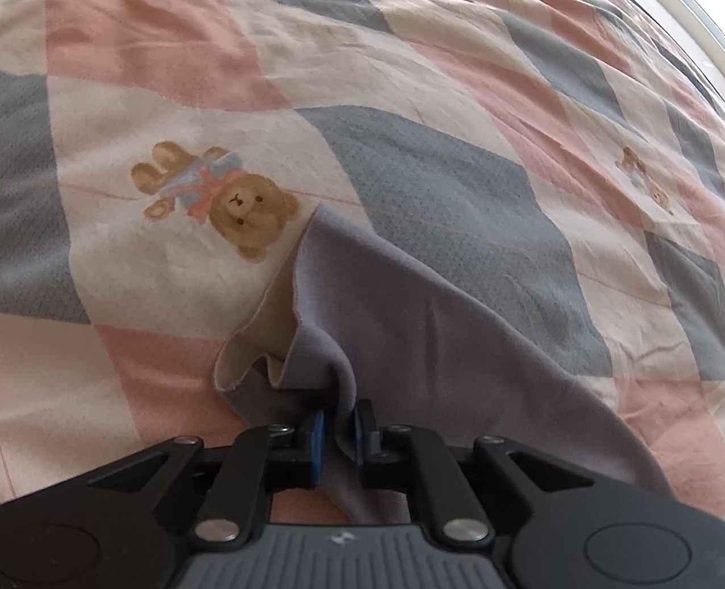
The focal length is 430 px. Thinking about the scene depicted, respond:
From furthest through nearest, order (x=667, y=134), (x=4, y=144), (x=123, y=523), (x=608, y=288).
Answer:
(x=667, y=134) > (x=608, y=288) > (x=4, y=144) > (x=123, y=523)

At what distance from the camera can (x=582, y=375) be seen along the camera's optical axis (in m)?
0.188

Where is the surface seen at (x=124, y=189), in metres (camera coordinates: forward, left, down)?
(0.142, 0.091, -0.041)

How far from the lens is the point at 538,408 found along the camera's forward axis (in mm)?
163

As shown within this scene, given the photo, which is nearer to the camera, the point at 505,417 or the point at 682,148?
the point at 505,417

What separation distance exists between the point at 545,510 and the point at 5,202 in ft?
0.659

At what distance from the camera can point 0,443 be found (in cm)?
9.6

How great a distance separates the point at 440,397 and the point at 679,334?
22.5cm

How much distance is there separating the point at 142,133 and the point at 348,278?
4.15 inches

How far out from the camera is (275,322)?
5.61 inches

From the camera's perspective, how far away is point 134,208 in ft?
0.464

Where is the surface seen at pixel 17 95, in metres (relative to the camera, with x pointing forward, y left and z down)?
(0.126, 0.152, -0.091)

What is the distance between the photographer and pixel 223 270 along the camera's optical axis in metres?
0.144

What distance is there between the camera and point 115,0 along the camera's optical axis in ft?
0.502

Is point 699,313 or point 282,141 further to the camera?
point 699,313

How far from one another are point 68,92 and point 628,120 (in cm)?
41.7

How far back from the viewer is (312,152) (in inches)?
6.47

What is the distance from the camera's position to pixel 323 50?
7.81 inches

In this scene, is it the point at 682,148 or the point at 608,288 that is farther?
the point at 682,148

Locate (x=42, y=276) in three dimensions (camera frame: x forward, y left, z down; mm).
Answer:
(126, 120, -8)

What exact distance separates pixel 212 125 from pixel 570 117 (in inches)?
9.55

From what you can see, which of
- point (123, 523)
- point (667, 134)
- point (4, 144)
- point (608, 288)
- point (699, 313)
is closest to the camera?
point (123, 523)

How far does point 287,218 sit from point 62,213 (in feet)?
0.297
